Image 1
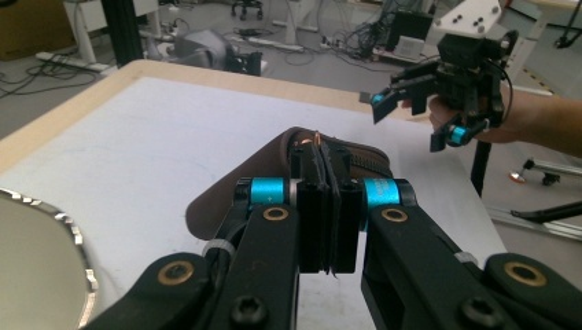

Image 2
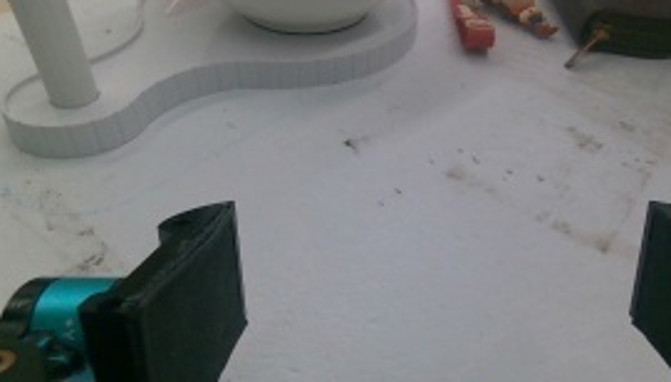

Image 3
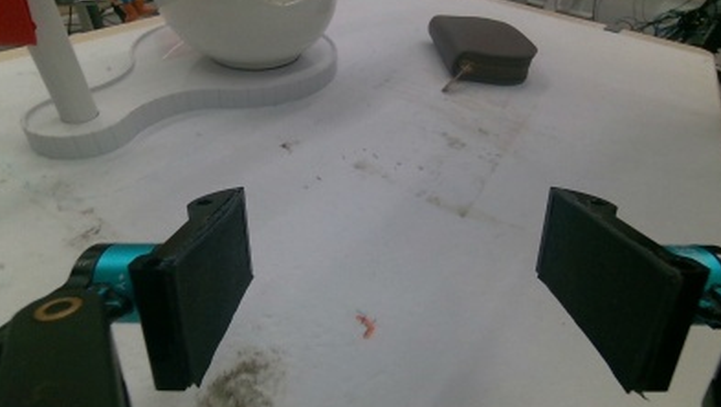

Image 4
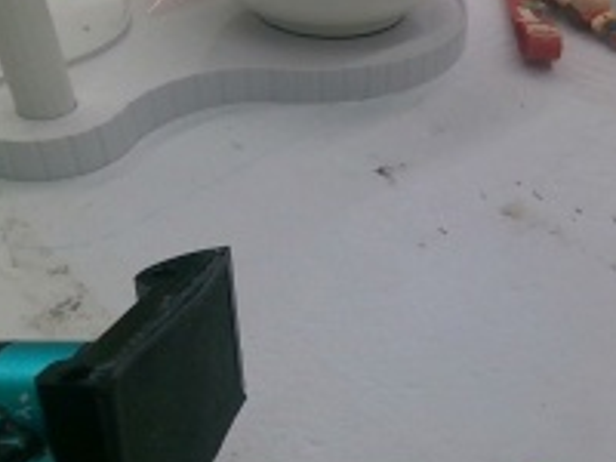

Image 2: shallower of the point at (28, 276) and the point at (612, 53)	point at (28, 276)
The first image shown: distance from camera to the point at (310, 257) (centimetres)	8.6
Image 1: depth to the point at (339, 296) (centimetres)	23.5
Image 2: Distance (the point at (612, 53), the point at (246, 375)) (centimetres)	30.6
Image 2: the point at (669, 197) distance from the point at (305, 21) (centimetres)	20.0
